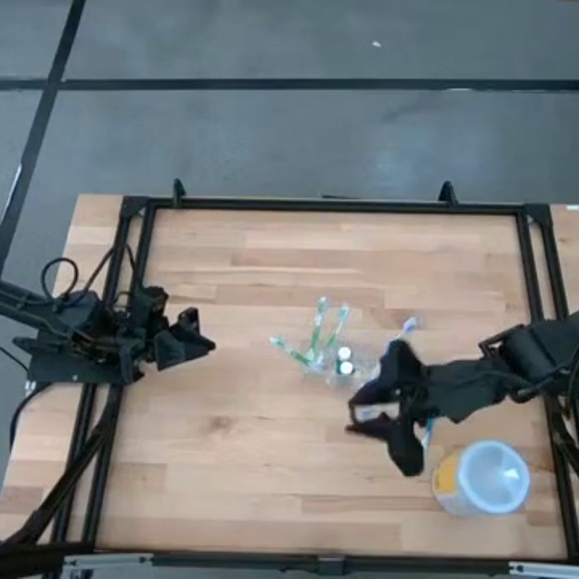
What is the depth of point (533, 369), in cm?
58.9
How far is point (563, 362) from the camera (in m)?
0.589
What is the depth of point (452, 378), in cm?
55.8
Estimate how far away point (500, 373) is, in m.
0.589
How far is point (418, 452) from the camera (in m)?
0.624
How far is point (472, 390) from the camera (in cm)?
54.9
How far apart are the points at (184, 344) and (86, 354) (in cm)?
25.8
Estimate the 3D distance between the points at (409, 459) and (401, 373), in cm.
10.0
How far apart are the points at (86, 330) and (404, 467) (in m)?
0.502
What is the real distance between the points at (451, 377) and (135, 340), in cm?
45.2
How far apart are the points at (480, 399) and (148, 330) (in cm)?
50.3
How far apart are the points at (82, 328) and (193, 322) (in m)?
0.179
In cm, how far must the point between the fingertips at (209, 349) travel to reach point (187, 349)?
3.4
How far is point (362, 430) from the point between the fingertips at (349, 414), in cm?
3.9
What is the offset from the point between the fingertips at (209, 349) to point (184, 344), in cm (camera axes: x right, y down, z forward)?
-3.7, -0.9, -1.1
